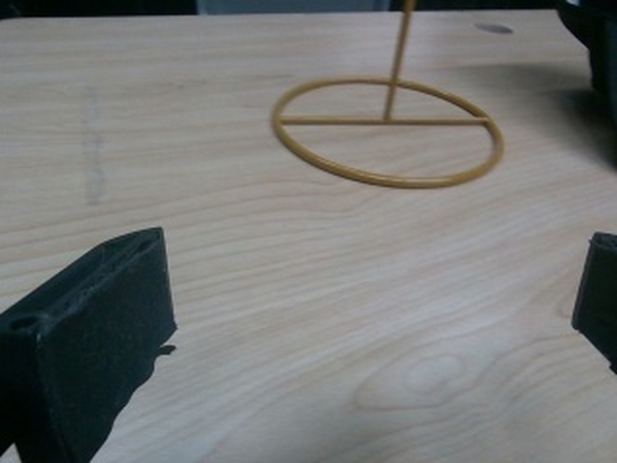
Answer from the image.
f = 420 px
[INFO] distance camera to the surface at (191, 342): 15.3 cm
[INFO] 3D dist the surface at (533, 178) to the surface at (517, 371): 14.7 cm
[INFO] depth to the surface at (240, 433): 12.9 cm
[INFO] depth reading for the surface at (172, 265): 18.2 cm
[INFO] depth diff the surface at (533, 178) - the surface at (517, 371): 10.3 cm
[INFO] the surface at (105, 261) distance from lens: 7.5 cm
